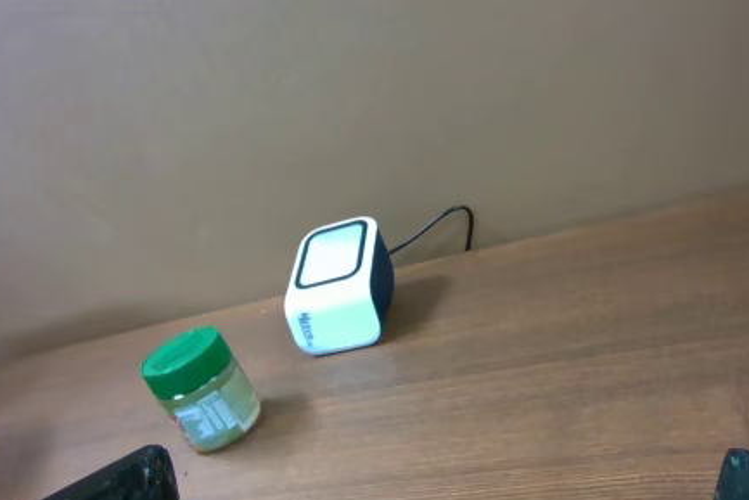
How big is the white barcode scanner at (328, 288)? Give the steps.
Real size ~ 10.7 cm
Edges: (285, 297), (393, 275)
Apparent size = sqrt((393 - 285)**2 + (297 - 275)**2) = 110 px
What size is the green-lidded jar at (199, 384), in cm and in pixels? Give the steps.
Real size ~ 9.6 cm
Edges: (172, 340), (234, 440)
Apparent size = sqrt((234 - 172)**2 + (440 - 340)**2) = 118 px
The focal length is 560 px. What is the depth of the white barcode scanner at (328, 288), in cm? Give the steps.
Distance from the camera = focal length * real size / apparent size = 560 * 10.7 / 110 = 54.5 cm
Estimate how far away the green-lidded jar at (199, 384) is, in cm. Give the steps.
Distance from the camera = focal length * real size / apparent size = 560 * 9.6 / 118 = 45.6 cm
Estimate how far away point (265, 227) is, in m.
0.68
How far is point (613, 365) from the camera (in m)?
0.39
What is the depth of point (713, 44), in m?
0.52
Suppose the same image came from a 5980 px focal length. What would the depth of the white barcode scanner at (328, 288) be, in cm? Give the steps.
Distance from the camera = focal length * real size / apparent size = 5980 * 10.7 / 110 = 581.7 cm
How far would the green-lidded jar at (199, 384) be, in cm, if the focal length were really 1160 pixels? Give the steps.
Distance from the camera = focal length * real size / apparent size = 1160 * 9.6 / 118 = 94.4 cm
